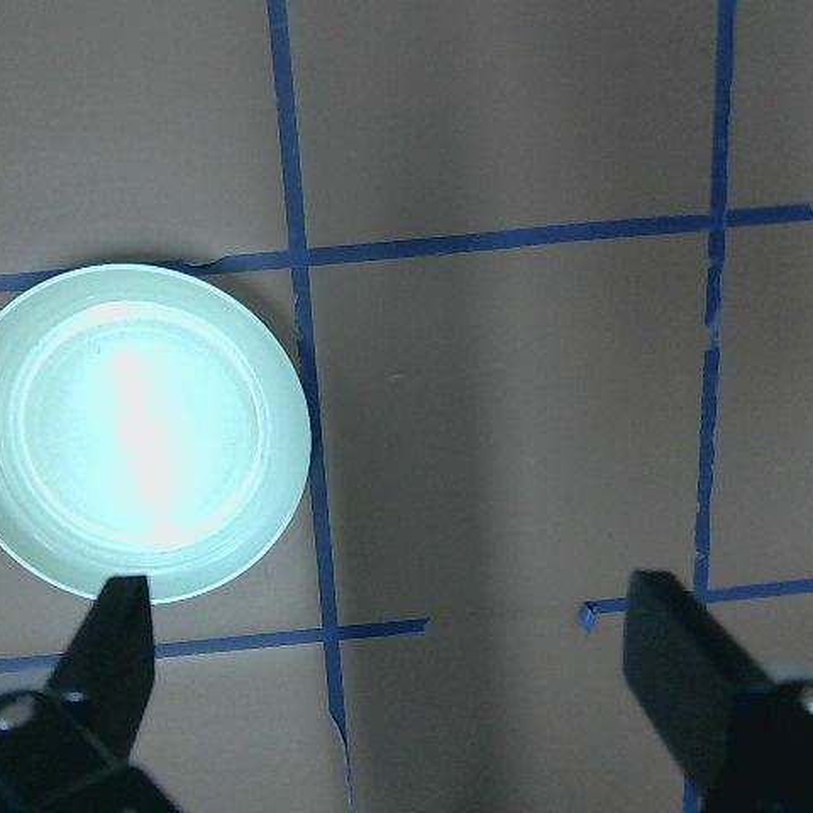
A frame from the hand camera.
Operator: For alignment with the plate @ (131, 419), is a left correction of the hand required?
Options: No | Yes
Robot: Yes
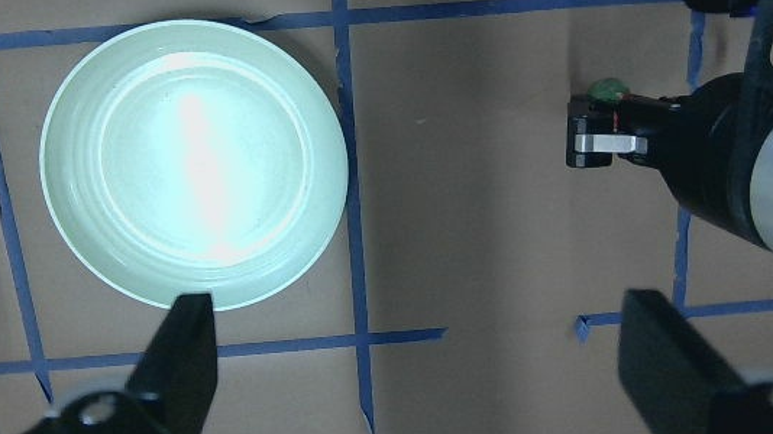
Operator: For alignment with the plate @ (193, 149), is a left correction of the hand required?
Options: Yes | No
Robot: Yes
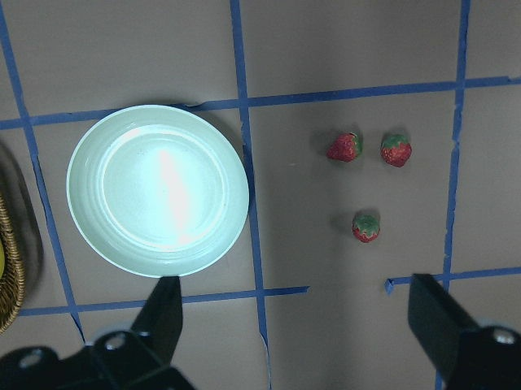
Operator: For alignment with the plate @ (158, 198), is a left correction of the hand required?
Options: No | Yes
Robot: Yes
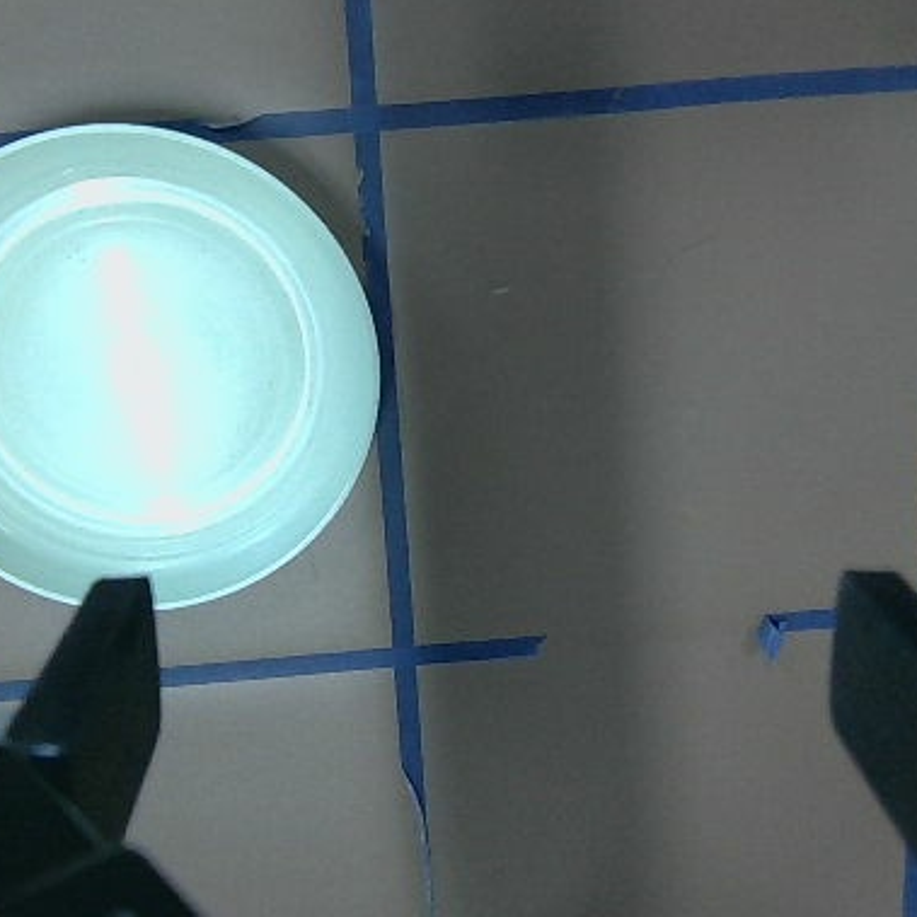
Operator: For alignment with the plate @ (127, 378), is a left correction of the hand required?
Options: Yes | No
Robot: Yes
